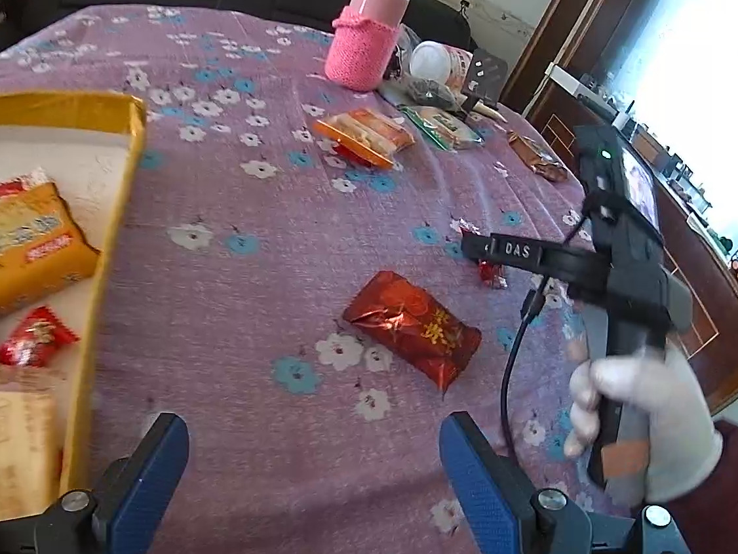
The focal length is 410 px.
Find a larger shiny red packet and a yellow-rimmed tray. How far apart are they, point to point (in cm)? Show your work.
Larger shiny red packet: at (411, 329), depth ~ 21.3 cm
Yellow-rimmed tray: at (86, 160), depth ~ 24.2 cm
Offset across the image ~ 24.4 cm
Depth offset = 24.2 - 21.3 = 2.9 cm
Distance = sqrt(offset across the image**2 + depth offset**2) = sqrt(24.4**2 + 2.9**2) = 24.6 cm
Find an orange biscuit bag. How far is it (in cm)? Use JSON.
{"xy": [11, 254], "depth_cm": 16.1}
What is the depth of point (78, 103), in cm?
23.3
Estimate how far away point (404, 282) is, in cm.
23.2
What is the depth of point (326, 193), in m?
0.303
